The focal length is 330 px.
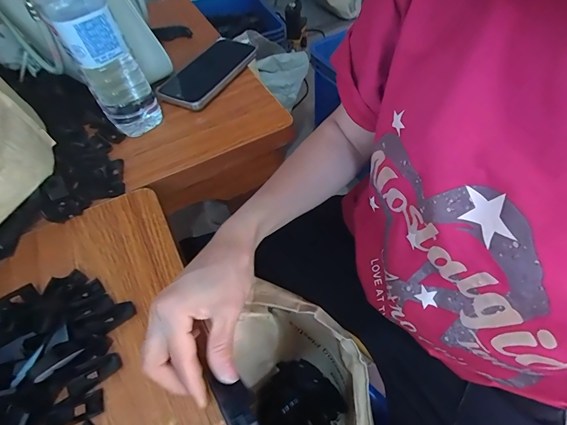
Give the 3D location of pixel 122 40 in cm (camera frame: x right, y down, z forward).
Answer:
(-17.8, -19.2, 38.4)

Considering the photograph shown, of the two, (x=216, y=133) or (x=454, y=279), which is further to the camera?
(x=216, y=133)

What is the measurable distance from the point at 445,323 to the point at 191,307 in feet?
0.675

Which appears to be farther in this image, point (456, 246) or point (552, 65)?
point (456, 246)

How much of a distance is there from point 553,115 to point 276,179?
22.7 centimetres

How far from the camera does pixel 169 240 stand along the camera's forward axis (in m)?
0.363

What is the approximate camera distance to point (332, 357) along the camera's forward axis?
0.526 meters

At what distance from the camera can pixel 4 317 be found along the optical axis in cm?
29.6

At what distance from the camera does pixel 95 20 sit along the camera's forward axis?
14.07 inches

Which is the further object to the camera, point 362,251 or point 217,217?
point 217,217

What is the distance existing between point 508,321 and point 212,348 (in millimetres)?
209

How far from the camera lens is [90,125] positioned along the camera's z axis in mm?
480

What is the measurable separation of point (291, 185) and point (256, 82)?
0.883ft

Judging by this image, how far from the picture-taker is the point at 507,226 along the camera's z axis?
0.595ft

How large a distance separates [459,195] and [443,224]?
1.04 inches

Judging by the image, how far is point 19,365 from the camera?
0.931 ft

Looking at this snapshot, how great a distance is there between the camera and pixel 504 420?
0.322 m

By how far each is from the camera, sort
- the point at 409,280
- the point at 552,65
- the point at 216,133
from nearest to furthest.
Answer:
the point at 552,65, the point at 409,280, the point at 216,133

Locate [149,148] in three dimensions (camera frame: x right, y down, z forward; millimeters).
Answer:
(-174, -84, 451)

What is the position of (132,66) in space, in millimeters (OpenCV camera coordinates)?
(-179, -175, 411)

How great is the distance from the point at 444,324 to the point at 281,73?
84.5cm

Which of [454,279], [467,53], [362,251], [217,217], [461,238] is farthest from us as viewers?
[217,217]

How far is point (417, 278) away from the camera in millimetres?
289
